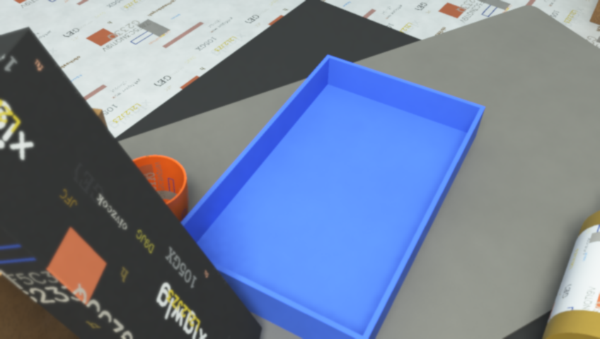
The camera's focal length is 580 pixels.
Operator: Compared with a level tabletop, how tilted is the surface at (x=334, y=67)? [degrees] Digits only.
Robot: 90
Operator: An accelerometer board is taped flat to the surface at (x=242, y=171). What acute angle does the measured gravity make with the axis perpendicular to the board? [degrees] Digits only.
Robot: 90
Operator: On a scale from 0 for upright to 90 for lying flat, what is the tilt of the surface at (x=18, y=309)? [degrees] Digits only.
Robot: 0
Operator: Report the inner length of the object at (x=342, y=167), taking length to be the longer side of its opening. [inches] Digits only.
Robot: 8.2
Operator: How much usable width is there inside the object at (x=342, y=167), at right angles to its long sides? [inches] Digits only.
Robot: 4.9
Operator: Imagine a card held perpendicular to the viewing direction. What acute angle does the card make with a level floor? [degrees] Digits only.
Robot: 43
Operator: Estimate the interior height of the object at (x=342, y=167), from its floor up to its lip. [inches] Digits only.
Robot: 1.1
